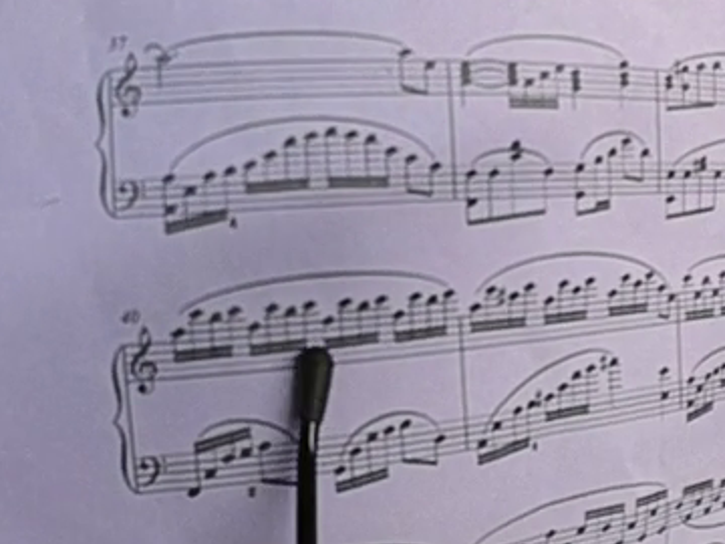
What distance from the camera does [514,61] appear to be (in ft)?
0.360

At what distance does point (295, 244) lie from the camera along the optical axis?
0.105 metres

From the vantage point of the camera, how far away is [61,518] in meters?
0.099

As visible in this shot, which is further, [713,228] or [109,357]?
[713,228]

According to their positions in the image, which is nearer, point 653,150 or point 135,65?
point 135,65

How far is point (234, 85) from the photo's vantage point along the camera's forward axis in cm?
10.0

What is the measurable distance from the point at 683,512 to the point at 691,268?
5.3 cm

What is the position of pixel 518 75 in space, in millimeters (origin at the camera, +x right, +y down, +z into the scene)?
(27, -33, 110)

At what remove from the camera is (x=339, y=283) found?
4.24 inches

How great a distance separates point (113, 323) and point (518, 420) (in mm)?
72

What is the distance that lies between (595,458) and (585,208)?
0.048m

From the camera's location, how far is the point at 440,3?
0.105 metres

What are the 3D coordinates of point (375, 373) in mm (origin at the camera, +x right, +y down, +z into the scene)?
(2, 17, 111)

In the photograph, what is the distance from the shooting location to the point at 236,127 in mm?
101

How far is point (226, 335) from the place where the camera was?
0.343 ft

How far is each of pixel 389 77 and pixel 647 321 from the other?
0.067 meters

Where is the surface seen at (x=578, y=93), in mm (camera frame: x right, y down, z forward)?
(39, -31, 114)

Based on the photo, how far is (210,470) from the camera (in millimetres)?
106

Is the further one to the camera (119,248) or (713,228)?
(713,228)

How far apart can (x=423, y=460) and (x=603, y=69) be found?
76mm
